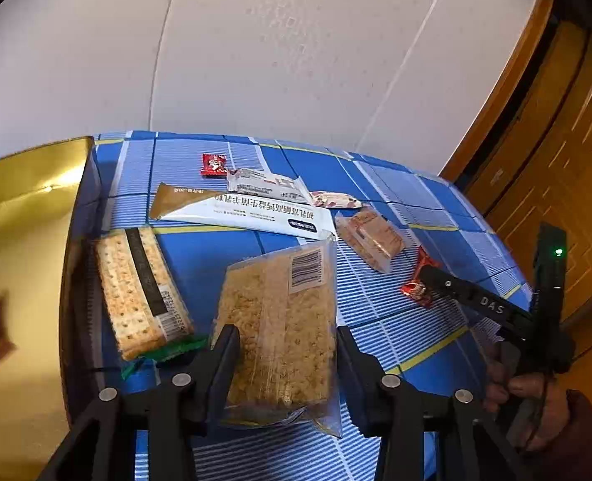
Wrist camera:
**Question:** From the camera's point of view, is the white wrapper @ (266, 183) or the cracker pack @ (137, 294) farther away? Reply in plain English.
**Answer:** For the cracker pack @ (137, 294) versus the white wrapper @ (266, 183), the deeper object is the white wrapper.

**Question:** Compute the depth of the small red packet @ (212, 164) in camera coordinates. (Unit: mm) Reply in plain English.
**Answer:** The small red packet @ (212, 164) appears at a camera distance of 257 millimeters.

**Question:** For this image, is the flowered wrapper @ (335, 199) less than 500 millimeters away from the camera?
**Answer:** Yep.

**Question:** The blue checked cloth @ (402, 330): less than 100 millimeters from camera?
**Answer:** Nope.

**Question:** Is the spot at (323, 227) nearer the camera than the spot at (410, 164), or is it the reverse? Reply in plain English.
**Answer:** Out of the spot at (323, 227) and the spot at (410, 164), closest to the camera is the spot at (323, 227).

**Question:** Distance of the spot at (240, 296) from the lens in mm? Reply in plain English.
**Answer:** From the look of it, the spot at (240, 296) is 136 millimeters from the camera.

**Question:** How far is the spot at (493, 312) from me, looking through this camera in mm? Reply in plain English.
**Answer:** The depth of the spot at (493, 312) is 147 millimeters.

**Question:** How far away does the spot at (189, 186) sit from the point where this was shot in mm? Reply in plain English.
**Answer:** The camera is separated from the spot at (189, 186) by 231 millimeters.

